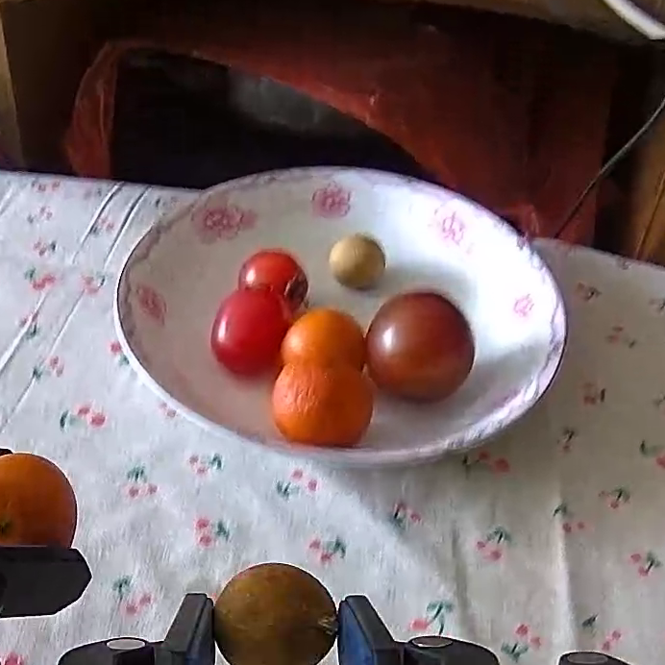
With a dark bar growing down from the image's top, would the small orange fruit near (18, 498) stay uncovered longer than the mandarin near (328, 337)?
Yes
In a nearest-first ordering of the mandarin near (328, 337) and the brown fruit near (275, 614) by distance from the camera, would placing the brown fruit near (275, 614) first be wrong or correct?
Correct
Compared with the brown fruit near (275, 614), does the small orange fruit near (18, 498) have more room between it and the photo's top edge?
No
Would the mandarin near (328, 337) need a longer hook than the small orange fruit near (18, 498) to pull it in to the camera?
Yes
